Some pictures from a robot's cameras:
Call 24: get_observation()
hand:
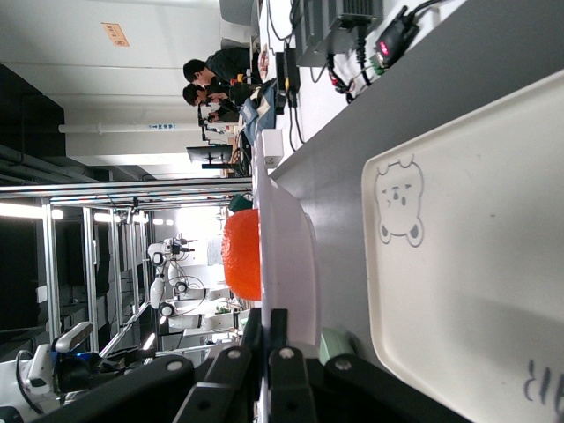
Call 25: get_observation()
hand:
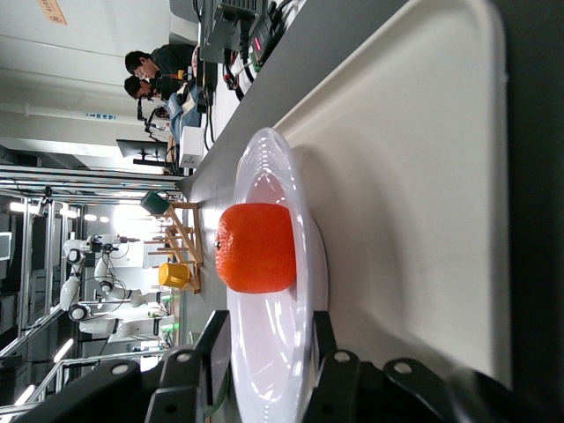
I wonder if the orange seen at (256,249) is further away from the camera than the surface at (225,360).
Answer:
Yes.
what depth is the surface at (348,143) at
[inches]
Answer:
7.8 inches.
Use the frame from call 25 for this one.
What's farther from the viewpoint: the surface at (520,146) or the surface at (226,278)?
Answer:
The surface at (226,278).
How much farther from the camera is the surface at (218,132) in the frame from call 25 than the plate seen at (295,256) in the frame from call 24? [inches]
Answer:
25.5 inches.
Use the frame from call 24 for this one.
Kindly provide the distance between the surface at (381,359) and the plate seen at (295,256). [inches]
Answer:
13.1 inches.
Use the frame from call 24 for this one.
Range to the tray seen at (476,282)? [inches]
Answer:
10.9 inches.
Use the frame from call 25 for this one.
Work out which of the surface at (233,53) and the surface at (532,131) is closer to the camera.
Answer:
The surface at (532,131).
